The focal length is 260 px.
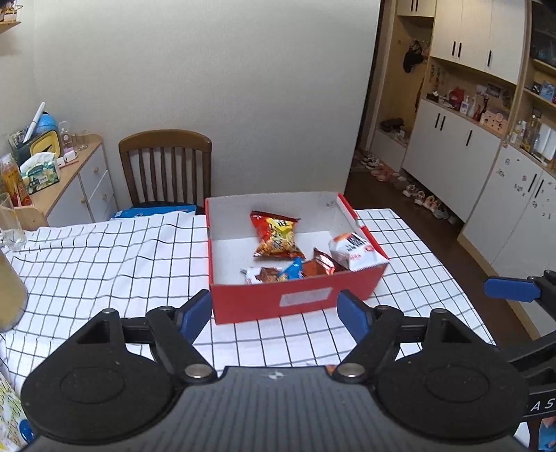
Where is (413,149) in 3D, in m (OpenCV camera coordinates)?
(1.391, -0.825, 2.254)

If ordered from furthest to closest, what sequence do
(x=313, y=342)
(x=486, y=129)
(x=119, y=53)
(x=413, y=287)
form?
(x=486, y=129) → (x=119, y=53) → (x=413, y=287) → (x=313, y=342)

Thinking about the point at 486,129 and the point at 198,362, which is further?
the point at 486,129

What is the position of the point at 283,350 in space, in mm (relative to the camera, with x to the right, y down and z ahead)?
(14, 181, 367)

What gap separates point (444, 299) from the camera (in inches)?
17.98

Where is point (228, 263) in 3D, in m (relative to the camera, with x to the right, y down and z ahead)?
(-0.088, 0.060, 0.495)

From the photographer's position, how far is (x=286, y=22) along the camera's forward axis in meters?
0.827

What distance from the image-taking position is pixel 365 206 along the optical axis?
2145 millimetres

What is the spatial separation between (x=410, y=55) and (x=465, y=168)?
156.1 centimetres

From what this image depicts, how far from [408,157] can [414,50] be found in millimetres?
1339

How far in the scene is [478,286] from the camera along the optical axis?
1.468m

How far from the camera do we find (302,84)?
1.038m

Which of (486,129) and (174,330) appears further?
(486,129)

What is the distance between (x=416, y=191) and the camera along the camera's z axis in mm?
2281

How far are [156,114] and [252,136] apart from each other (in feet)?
1.502

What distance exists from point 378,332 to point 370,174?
2.835 metres

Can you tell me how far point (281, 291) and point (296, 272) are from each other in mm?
78

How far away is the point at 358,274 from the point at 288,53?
1002 millimetres

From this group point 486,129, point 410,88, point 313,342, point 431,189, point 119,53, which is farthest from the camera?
point 410,88

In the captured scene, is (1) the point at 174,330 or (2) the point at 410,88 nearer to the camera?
(1) the point at 174,330

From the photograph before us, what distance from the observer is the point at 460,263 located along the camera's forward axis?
1.646 metres

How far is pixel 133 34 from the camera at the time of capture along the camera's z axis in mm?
697

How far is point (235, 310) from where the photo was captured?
36.9cm
